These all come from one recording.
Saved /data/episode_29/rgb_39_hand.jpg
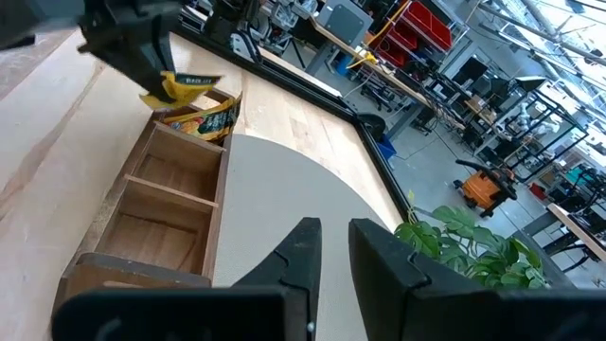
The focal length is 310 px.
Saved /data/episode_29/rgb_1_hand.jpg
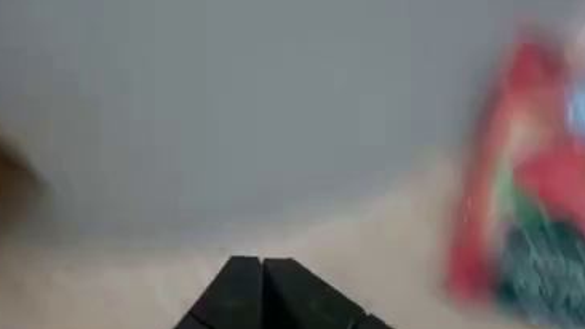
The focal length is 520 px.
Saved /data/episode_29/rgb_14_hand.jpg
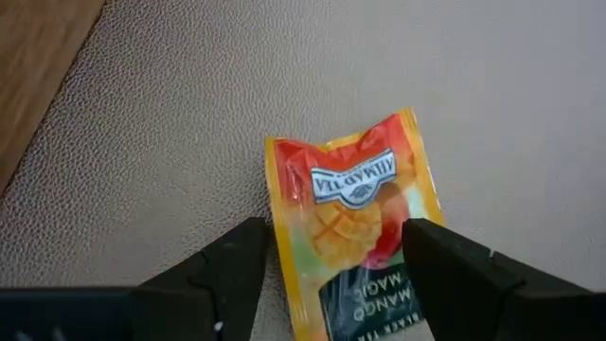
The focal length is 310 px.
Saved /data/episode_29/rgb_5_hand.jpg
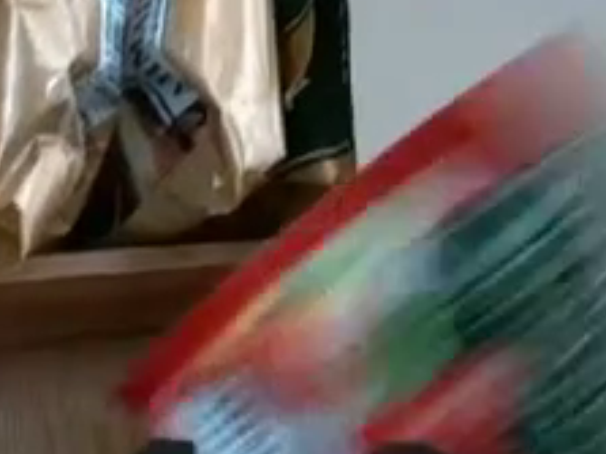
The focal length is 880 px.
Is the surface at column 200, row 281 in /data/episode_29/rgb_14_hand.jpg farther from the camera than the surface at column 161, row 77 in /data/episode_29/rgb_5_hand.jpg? no
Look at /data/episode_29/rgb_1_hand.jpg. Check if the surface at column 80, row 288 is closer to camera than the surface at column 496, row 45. yes
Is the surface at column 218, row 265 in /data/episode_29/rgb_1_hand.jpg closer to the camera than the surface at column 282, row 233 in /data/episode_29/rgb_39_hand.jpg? yes
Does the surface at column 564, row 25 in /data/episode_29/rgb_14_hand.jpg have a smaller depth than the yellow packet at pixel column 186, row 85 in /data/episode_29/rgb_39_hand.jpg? yes
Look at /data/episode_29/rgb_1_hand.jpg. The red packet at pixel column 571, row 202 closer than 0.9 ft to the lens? yes
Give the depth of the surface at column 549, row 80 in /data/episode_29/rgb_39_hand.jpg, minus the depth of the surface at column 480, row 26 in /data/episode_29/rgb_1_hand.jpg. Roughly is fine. 13 ft
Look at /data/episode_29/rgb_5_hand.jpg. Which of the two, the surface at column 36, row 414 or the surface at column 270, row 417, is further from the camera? the surface at column 36, row 414
